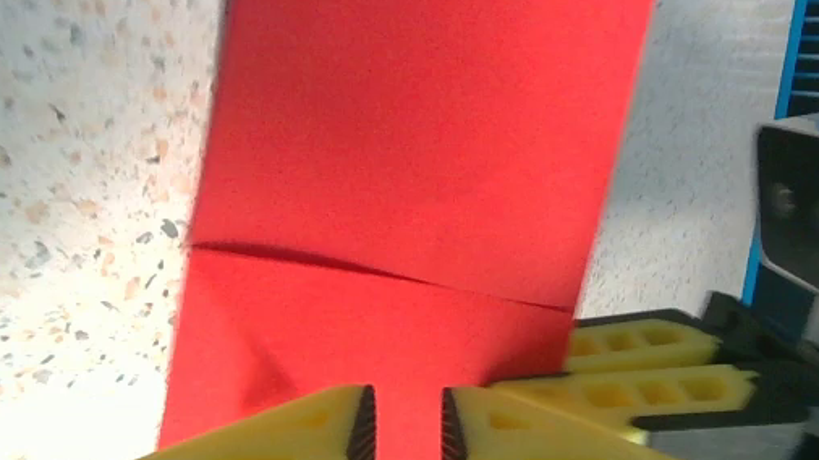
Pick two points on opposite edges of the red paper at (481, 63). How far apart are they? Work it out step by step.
Actual size ~ 9.5 cm
Edge pixels: (232, 14), (631, 94)
Apparent size = sqrt((631 - 232)**2 + (94 - 14)**2) = 407 px
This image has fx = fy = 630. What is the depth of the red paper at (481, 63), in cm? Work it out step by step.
Depth = focal length * actual size / apparent size = 630 * 9.5 / 407 = 14.7 cm
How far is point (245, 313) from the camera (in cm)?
15.1
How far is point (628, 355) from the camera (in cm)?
16.4
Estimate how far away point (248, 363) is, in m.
0.15
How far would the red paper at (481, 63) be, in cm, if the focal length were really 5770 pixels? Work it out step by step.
Depth = focal length * actual size / apparent size = 5770 * 9.5 / 407 = 134.7 cm
